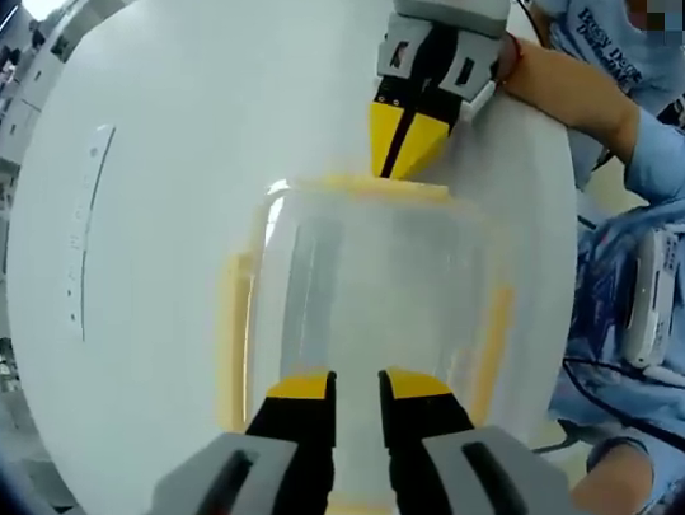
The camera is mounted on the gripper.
[request] Estimate the true distance between point (488, 256) and point (137, 349). In millimetres, please. Roughly is fine. Leave out the unit.
[reply] 356
[request] Estimate the true distance between point (398, 239) and point (292, 57). In millimetres, please. Roughly is fine. Leave out the unit.
[reply] 217
[request] Estimate the true distance between point (375, 112) and point (531, 261). In millimetres, please. Roughly is fine. Leave out the unit.
[reply] 184
